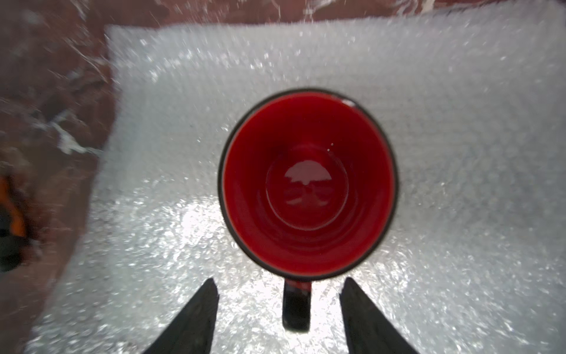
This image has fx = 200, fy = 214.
**Question:** If the goal is clearance from the red mug, is the correct sideways move for the gripper right or left?
**Answer:** Left.

**Question:** In this wrist-camera image, is the handle farther from the camera than the red mug or closer to it?
**Answer:** Closer.

**Question:** Toward the red mug, does the handle need to move up or down in the image?
**Answer:** Up.

